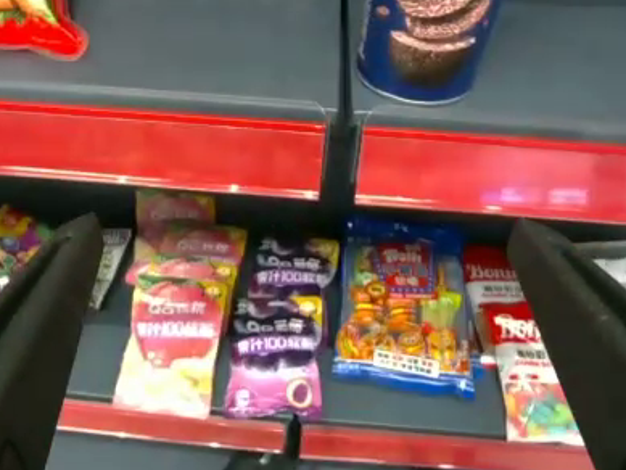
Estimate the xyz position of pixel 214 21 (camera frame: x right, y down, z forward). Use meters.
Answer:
(-0.062, -0.133, 0.331)

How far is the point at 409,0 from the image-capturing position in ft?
0.826

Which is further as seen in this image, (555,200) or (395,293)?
(395,293)

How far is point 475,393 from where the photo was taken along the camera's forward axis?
2.023 feet

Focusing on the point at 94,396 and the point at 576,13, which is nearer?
the point at 576,13

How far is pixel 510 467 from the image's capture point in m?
0.608

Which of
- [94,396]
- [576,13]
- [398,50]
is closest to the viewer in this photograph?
[398,50]

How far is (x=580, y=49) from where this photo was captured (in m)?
0.337

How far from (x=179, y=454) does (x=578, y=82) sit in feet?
2.725

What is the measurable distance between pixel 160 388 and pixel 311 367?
0.574 ft

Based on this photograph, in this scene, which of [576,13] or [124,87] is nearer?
[124,87]

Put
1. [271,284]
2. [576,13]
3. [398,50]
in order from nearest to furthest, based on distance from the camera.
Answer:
[398,50] → [576,13] → [271,284]

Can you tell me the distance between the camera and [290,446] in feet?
1.944

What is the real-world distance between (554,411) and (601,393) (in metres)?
0.579

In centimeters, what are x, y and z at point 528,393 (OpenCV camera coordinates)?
(24.3, 18.1, 61.1)

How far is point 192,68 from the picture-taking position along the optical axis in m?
0.294

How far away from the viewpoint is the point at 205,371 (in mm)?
593

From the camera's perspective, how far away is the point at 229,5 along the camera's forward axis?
0.347 meters

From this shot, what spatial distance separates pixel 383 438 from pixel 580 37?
43.6 centimetres

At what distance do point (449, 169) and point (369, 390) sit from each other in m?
0.389

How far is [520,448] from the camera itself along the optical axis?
597 millimetres

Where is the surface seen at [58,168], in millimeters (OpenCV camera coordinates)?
(-141, -37, 283)

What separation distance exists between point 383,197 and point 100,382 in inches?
18.30
